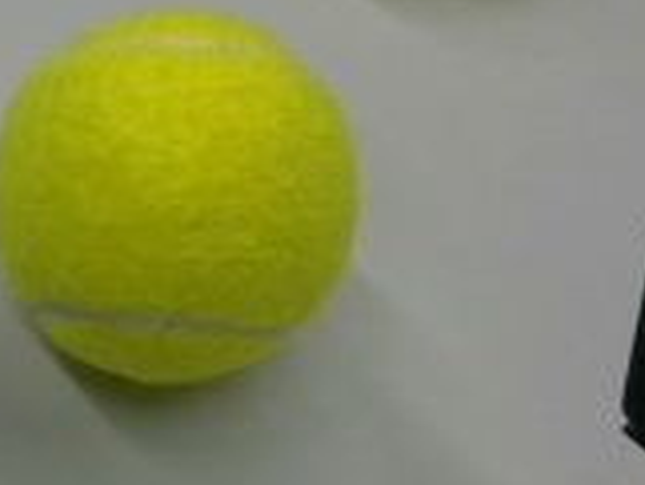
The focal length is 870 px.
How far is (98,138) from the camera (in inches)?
4.89

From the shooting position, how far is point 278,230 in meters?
0.131

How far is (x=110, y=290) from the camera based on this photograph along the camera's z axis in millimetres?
127

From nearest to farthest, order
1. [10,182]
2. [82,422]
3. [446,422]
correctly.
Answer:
1. [10,182]
2. [82,422]
3. [446,422]

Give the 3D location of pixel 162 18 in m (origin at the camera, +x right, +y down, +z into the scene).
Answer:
(-0.026, -0.037, 0.139)

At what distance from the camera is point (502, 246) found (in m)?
0.224

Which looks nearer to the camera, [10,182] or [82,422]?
[10,182]

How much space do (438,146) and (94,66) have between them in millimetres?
131

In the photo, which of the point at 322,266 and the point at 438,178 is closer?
the point at 322,266

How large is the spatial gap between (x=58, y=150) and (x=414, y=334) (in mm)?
97

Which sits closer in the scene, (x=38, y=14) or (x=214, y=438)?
(x=214, y=438)

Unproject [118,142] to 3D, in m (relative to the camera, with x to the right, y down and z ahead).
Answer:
(-0.030, -0.015, 0.124)

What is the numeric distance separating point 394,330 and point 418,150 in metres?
0.063

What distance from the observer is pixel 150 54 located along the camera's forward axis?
13.0 cm

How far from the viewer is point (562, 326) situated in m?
0.212

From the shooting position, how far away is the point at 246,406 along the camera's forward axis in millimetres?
171

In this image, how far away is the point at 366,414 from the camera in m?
0.179

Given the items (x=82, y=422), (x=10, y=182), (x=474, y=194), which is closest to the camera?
(x=10, y=182)

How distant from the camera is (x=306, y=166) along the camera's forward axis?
134 millimetres

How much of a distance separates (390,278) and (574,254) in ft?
0.168

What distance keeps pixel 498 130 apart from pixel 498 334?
2.91 inches

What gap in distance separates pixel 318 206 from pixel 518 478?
0.076m

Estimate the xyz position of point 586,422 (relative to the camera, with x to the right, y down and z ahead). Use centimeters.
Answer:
(5.2, 3.6, 19.5)
